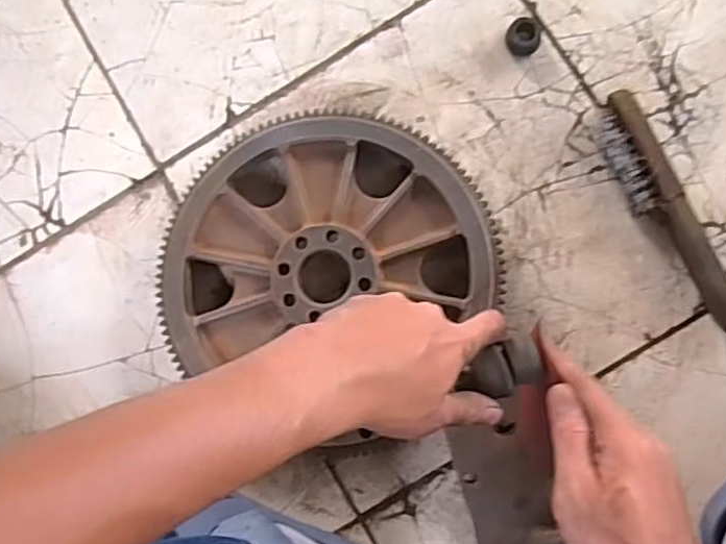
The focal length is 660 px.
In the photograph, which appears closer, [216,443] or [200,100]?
[216,443]

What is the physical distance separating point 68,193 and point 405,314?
49.5 cm

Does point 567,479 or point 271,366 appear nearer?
point 271,366

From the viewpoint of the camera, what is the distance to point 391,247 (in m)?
0.613

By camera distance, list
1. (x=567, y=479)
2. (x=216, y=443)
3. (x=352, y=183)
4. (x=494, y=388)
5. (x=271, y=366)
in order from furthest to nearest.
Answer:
(x=352, y=183) > (x=494, y=388) > (x=567, y=479) > (x=271, y=366) > (x=216, y=443)

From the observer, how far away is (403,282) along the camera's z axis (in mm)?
615

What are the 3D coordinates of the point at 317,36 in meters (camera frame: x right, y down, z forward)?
(-0.048, -0.242, 0.689)

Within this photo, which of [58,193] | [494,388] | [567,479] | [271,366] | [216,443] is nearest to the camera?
[216,443]

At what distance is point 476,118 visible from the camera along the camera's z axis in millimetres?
665

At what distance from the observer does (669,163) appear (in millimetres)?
638

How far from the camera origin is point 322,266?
661 millimetres

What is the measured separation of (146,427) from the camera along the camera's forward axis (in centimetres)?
24.2

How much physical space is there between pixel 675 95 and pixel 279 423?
560 millimetres

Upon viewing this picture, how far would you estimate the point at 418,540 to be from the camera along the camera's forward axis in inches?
24.32

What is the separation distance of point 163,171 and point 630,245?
1.538ft

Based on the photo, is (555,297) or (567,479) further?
(555,297)

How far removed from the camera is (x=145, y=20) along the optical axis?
0.710m

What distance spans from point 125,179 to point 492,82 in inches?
15.24

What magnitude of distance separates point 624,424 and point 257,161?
1.351 feet

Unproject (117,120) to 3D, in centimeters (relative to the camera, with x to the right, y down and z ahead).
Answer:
(-26.1, -16.1, 69.8)

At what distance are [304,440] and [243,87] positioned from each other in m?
0.499

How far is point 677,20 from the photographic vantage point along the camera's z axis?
66.0cm

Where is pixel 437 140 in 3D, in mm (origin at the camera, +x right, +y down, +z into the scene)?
(73, -130, 663)
